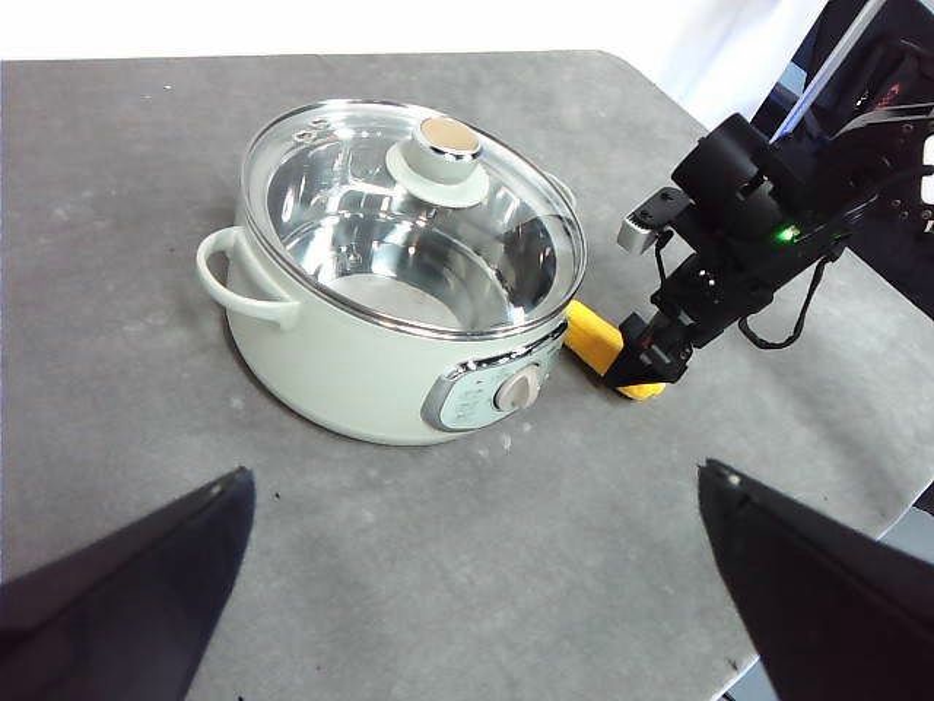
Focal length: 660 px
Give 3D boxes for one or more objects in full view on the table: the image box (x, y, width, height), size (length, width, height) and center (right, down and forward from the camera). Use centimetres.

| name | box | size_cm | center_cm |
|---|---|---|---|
| white electric cooking pot | [197, 101, 388, 343] | [23.5, 23.1, 19.3] | [-4.3, -6.8, 48.0] |

